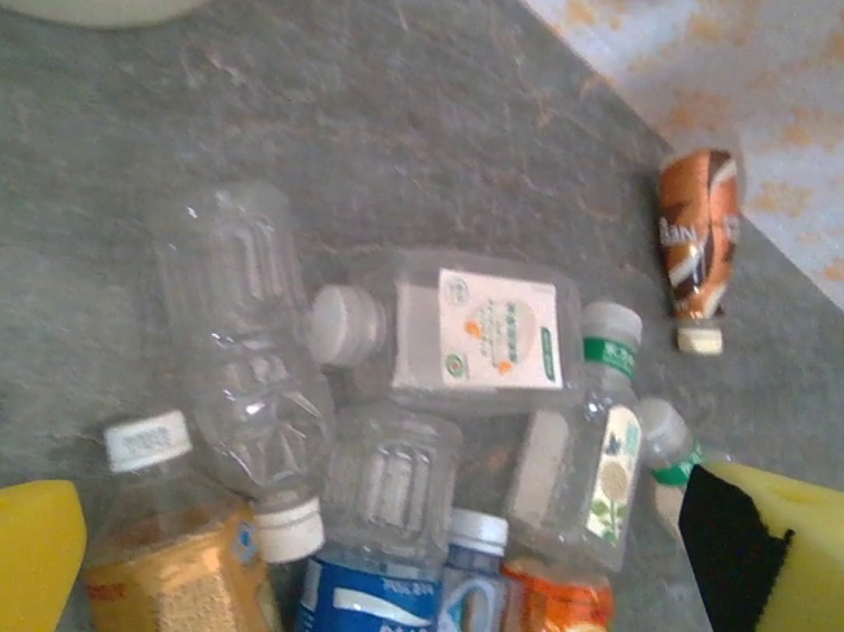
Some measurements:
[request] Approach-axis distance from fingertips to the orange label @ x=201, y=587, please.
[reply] 7.3 cm
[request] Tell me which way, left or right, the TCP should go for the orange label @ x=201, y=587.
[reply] left
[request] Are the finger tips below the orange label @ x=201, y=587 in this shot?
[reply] no
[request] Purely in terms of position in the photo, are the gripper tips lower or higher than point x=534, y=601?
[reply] higher
